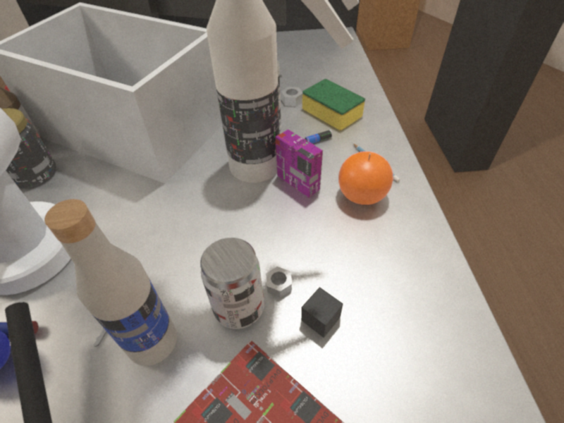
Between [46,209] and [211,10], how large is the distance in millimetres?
506

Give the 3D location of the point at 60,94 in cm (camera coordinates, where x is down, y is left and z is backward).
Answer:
(-18.0, 34.0, -59.3)

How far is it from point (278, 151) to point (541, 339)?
1126mm

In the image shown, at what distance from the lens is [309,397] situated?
0.401 m

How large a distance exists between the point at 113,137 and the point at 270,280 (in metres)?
0.347

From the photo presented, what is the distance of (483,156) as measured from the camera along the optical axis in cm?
164.2

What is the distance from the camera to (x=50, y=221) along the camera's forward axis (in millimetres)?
282

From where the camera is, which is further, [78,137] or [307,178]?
[78,137]

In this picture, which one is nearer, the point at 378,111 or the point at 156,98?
the point at 156,98

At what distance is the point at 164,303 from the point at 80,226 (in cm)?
23.4

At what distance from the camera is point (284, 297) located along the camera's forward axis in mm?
494

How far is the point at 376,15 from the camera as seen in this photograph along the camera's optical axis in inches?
90.45

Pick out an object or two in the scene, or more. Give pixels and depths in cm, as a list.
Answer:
- jar (233,282): 38.9 cm
- nut (292,96): 76.4 cm
- box (299,162): 57.2 cm
- cube (321,311): 44.2 cm

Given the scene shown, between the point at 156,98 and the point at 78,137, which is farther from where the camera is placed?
the point at 78,137

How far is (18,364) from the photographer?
38.2 centimetres

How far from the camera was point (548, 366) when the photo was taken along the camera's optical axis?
3.760ft

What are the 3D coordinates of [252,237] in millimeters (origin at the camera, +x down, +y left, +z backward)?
(37, 44, -559)

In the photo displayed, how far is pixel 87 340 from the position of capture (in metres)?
0.462
